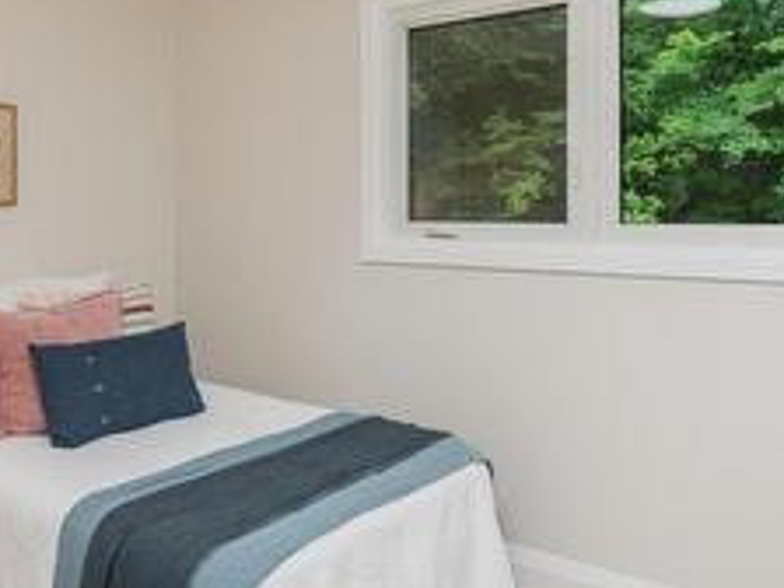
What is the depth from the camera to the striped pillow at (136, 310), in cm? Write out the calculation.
Edges: (138, 283), (138, 331)
Physical span parallel to the image plane ≈ 18.2 cm
Span in pixels = 331 - 283 = 48 px
Focal length ≈ 820 px
Distance = focal length · physical span / span in pixels = 820 · 18.2 / 48 = 310.9 cm
